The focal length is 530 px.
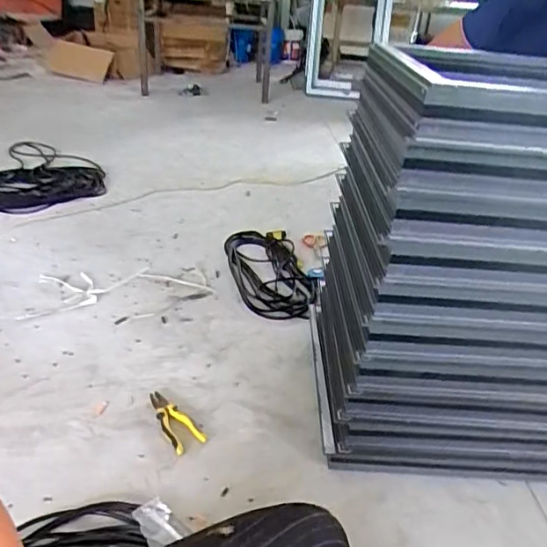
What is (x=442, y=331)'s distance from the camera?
932mm

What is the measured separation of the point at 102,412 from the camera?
119.0 cm

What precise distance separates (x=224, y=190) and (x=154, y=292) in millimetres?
701

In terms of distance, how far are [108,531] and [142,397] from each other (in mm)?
343

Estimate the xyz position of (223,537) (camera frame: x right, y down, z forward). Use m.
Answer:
(-0.040, 0.213, 0.427)

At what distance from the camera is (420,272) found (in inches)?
33.88

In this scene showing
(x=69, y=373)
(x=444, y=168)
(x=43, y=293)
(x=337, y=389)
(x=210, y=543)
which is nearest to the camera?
(x=210, y=543)

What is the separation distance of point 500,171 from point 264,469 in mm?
743

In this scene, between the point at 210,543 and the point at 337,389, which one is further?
the point at 337,389

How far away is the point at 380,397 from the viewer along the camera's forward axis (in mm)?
1005

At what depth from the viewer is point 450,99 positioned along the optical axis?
2.381 feet

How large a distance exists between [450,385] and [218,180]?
4.621 feet

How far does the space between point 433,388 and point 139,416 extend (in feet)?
2.08

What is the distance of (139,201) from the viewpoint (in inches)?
79.93

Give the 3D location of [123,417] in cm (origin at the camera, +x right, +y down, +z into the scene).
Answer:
(-33.3, 31.9, 117.5)

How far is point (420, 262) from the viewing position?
0.85 meters

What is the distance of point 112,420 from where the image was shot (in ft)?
3.82

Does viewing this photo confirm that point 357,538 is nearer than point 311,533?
No

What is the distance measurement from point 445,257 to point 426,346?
186mm

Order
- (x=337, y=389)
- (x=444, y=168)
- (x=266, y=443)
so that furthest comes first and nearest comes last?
(x=266, y=443)
(x=337, y=389)
(x=444, y=168)

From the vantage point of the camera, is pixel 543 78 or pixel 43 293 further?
pixel 43 293

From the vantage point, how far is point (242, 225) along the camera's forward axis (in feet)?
7.02

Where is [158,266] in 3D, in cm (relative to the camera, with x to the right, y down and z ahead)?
(-36.3, -2.1, 167.6)
